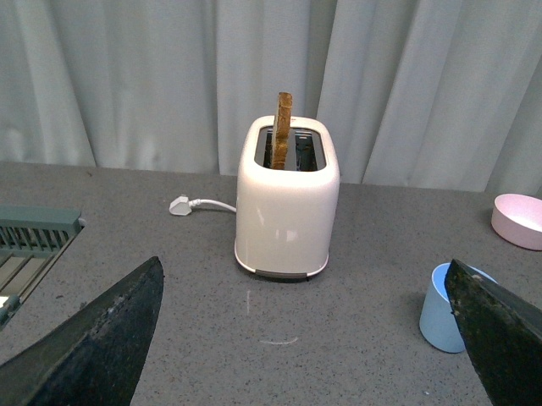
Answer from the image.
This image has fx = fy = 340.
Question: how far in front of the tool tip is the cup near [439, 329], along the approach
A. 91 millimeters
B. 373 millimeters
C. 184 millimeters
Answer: C

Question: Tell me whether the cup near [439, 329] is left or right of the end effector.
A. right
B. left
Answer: A

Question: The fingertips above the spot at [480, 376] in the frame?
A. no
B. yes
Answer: B

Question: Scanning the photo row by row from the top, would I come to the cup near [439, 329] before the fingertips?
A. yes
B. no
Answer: B

